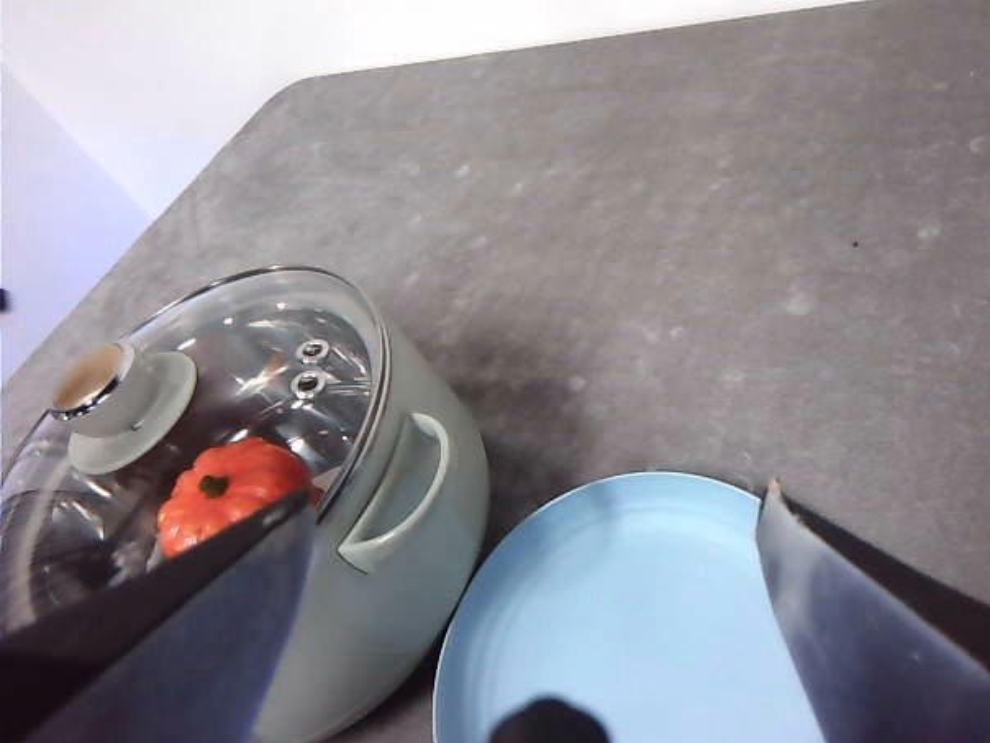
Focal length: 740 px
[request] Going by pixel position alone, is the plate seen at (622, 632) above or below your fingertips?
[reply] The plate seen at (622, 632) appears below the fingertips in the frame.
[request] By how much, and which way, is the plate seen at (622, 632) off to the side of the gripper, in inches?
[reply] Something like 1.7 inches right.
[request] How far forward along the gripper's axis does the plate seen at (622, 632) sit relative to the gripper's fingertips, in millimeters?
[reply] Approximately 179 millimeters.
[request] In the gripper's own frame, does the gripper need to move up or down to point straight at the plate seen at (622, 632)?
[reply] Move down.
